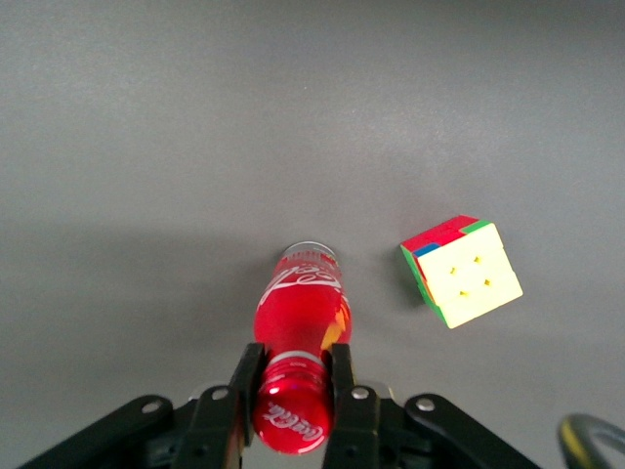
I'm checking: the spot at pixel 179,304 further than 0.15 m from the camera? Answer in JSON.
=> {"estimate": true}
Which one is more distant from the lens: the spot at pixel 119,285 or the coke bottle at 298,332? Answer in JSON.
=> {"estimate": "spot at pixel 119,285"}
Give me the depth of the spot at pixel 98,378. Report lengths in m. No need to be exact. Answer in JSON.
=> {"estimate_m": 0.30}
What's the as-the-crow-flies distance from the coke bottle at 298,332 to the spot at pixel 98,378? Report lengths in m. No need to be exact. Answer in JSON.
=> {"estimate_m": 0.24}
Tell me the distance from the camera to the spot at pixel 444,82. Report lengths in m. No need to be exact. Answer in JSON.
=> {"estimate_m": 0.28}
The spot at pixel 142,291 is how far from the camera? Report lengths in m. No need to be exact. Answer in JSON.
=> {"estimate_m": 0.30}
